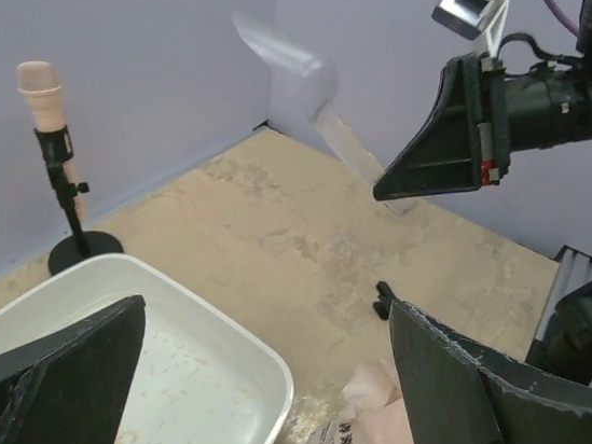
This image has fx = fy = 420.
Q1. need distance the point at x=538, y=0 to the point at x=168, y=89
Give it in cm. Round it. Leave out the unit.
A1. 64

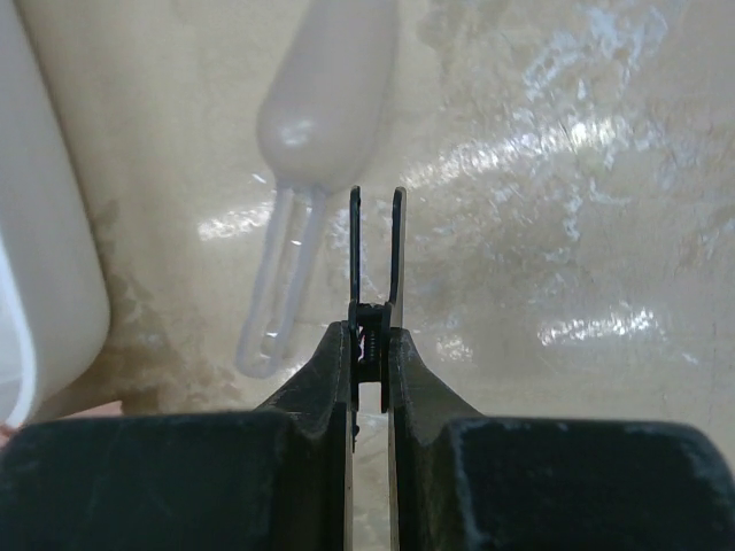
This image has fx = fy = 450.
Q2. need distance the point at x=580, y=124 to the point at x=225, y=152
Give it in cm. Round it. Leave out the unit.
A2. 20

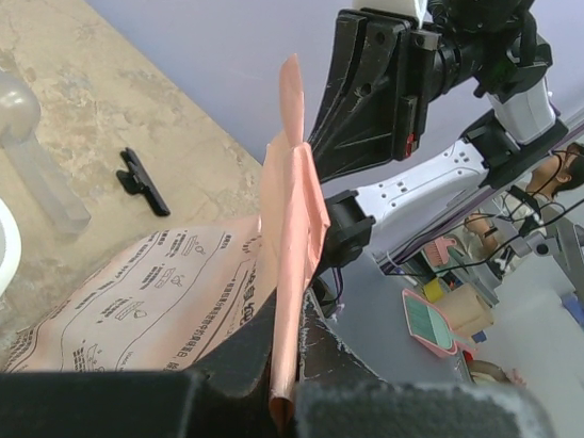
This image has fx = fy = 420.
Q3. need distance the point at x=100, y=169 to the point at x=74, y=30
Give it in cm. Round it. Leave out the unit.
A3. 29

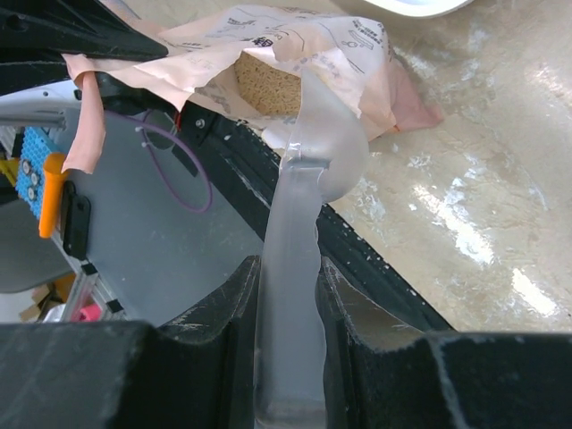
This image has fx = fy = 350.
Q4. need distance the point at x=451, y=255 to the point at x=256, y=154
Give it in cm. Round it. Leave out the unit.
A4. 28

